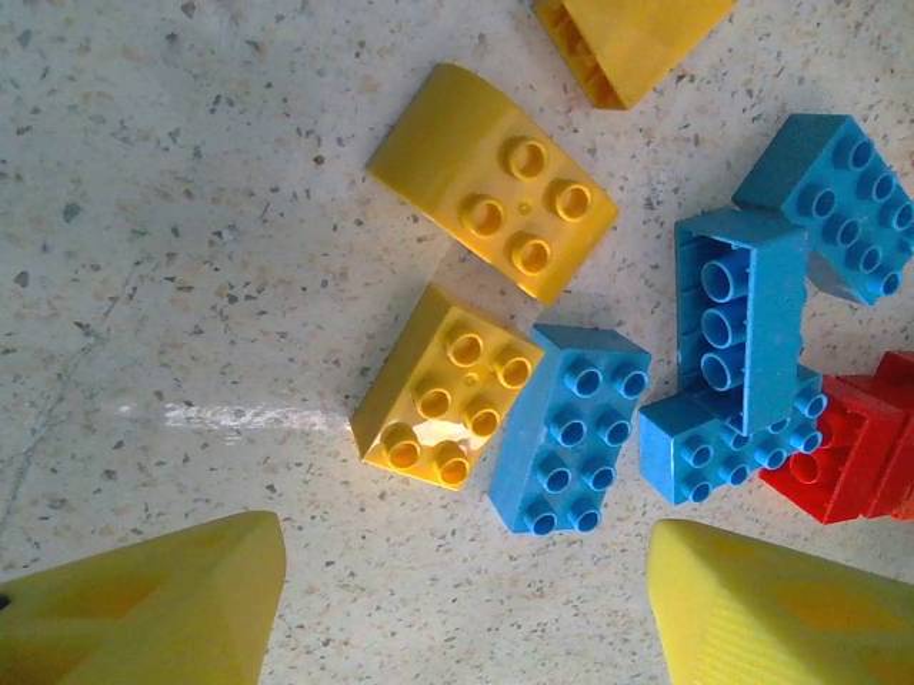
**Question:** Which direction should a lid resting on the red brick at (857, 450) be shifted in the image to cover the yellow four-stud brick at (436, 404) instead, right or left?
**Answer:** left

**Question:** Suppose the image is a map with north at the bottom. Is the longer blue brick at (571, 428) north of the upturned blue brick at (736, 321)?
**Answer:** yes

**Question:** To push the upturned blue brick at (736, 321) closer to the yellow curved-top brick at (493, 179), which way in the camera image should the gripper shove it, left or right?
**Answer:** left

